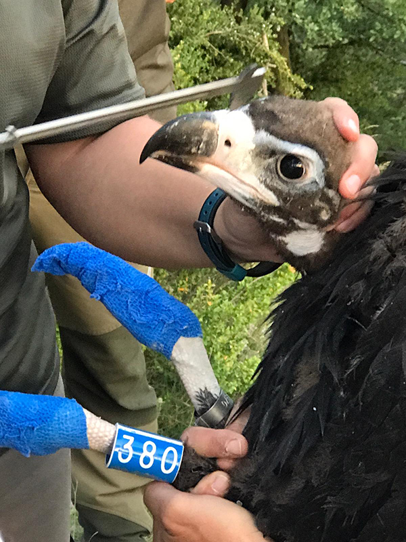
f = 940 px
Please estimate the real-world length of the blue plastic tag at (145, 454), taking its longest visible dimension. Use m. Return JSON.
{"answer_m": 0.049}

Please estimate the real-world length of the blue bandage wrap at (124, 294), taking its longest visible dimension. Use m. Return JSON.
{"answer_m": 0.130}

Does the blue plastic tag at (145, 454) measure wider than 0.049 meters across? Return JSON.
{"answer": false}

